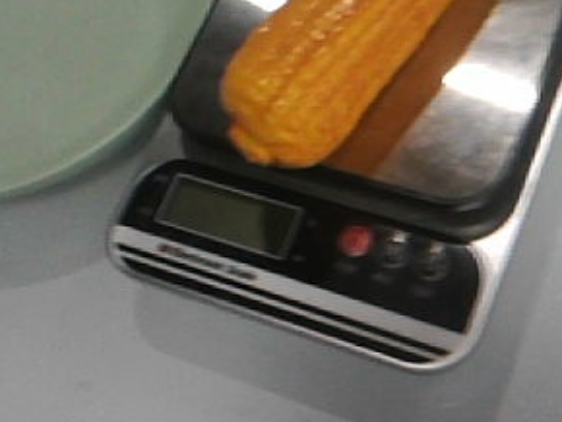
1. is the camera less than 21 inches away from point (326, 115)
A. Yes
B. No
A. Yes
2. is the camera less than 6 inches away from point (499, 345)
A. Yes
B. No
B. No
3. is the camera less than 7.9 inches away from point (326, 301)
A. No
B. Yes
A. No
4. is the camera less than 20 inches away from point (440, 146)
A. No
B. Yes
B. Yes
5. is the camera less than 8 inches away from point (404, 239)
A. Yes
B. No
B. No
